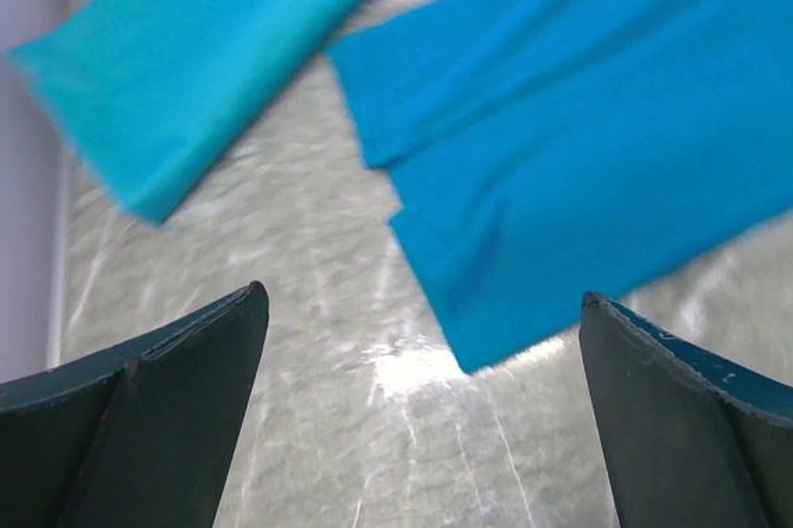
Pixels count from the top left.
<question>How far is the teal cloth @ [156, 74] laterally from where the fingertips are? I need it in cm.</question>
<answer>left 20.3</answer>
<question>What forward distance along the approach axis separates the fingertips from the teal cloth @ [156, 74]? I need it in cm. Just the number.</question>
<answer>25.2</answer>
